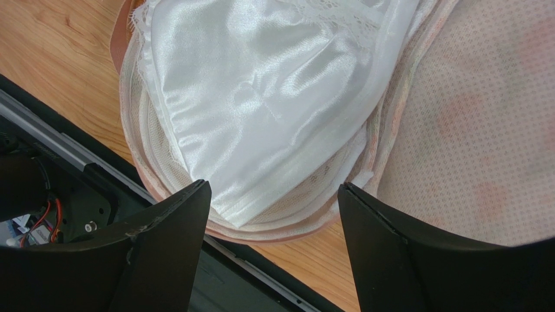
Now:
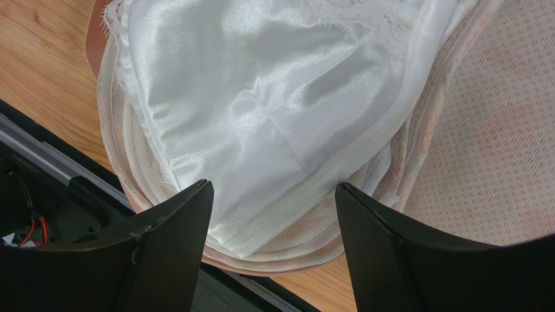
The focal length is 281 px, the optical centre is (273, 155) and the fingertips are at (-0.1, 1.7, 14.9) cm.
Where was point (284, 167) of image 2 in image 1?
[275, 144]
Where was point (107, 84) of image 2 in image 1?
[128, 74]
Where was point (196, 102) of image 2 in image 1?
[203, 89]
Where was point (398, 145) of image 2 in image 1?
[372, 128]
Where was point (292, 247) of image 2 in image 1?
[281, 218]
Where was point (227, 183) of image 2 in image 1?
[226, 159]
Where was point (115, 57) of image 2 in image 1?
[137, 51]
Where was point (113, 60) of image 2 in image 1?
[135, 54]
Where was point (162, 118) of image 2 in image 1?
[174, 102]
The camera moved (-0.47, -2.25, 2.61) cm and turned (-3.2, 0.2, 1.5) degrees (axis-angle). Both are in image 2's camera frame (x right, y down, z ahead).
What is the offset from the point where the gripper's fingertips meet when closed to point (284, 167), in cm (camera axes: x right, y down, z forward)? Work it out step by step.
Match in image 1: (275, 144)
Lens distortion: small
Without the rotation = (275, 144) rotated by (3.2, -0.2, -1.5) degrees = (274, 128)
Parallax in y = 128 - 167 = -39 px
Pixels from centre = 128 - 155 = -27 px
Depth = (focal length × move down - pixels from centre × move ahead) / parallax = (281 × (-2.25) - (-27) × 2.61) / (-39) = (-632.25 - (-70.47)) / (-39) = -561.78 / (-39) = 14.4 cm
Right of the camera = (x - centre x) × depth / focal length = (284 - 273) × 14.4 / 281 = 0.6 cm
Down from the camera = (y - centre y) × depth / focal length = (167 - 155) × 14.4 / 281 = 0.6 cm
Offset = (right, down, depth) - fingertips = (0.6, 0.6, 14.4) - (-0.1, 1.7, 14.9) = (0.7, -1.1, -0.5) cm
Between the fingers? maybe
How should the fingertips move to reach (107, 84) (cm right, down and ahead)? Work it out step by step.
Match in image 1: (128, 74)
Lens distortion: small
Without the rotation = (128, 74) rotated by (3.2, -0.2, -1.5) degrees = (122, 60)
Parallax in y = 60 - 84 = -24 px
Pixels from centre = 60 - 155 = -95 px
Depth = (focal length × move down - pixels from centre × move ahead) / parallax = (281 × (-2.25) - (-95) × 2.61) / (-24) = (-632.25 - (-247.95)) / (-24) = -384.3 / (-24) = 16.0 cm
Right of the camera ≈ -9.6 cm
Down from the camera ≈ -4.1 cm
Offset = (right, down, depth) - fingertips = (-9.6, -4.1, 16.0) - (-0.1, 1.7, 14.9) = (-9.5, -5.8, 1.1) cm
Between the fingers? no
